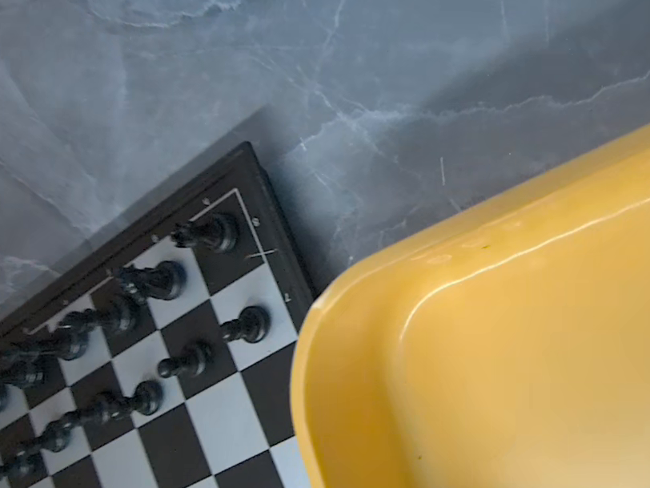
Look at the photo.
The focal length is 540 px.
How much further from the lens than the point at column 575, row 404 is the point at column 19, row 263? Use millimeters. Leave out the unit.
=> 160
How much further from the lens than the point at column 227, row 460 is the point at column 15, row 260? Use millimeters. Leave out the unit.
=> 100
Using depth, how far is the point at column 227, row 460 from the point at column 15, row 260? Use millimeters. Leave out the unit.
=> 196
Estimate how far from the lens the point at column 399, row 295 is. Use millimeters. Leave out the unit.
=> 220
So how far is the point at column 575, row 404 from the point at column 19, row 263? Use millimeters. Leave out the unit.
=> 330
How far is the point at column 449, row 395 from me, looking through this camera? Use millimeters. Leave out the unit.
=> 227
